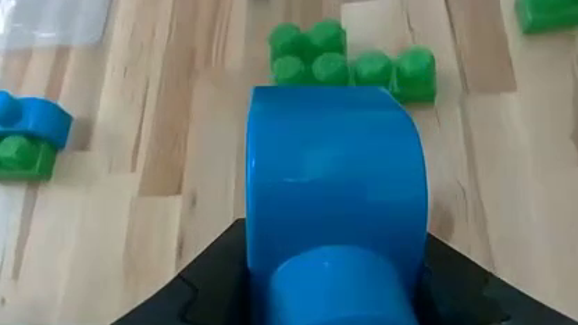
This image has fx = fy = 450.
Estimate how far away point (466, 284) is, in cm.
7.3
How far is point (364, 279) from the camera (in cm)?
6.9
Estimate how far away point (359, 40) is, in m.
0.386
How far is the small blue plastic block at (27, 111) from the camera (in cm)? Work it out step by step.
Actual size ≈ 3.3 cm
Edge pixels: (23, 134), (30, 97)
Apparent size = √((30 - 23)² + (134 - 97)²) = 38 px
Depth = focal length × actual size / apparent size = 450 × 3.3 / 38 = 39.1 cm
